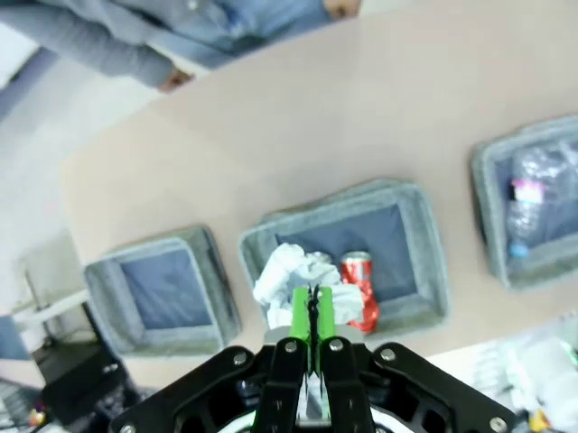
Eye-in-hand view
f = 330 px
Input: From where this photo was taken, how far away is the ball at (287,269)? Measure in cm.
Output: 16.5 centimeters
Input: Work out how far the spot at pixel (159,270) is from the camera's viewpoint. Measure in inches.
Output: 24.7 inches
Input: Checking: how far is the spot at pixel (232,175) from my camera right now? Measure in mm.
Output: 558 millimeters
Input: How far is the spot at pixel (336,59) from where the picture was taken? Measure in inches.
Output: 18.8 inches
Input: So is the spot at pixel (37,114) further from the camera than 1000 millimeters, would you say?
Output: yes
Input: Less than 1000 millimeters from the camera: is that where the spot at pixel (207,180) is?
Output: yes
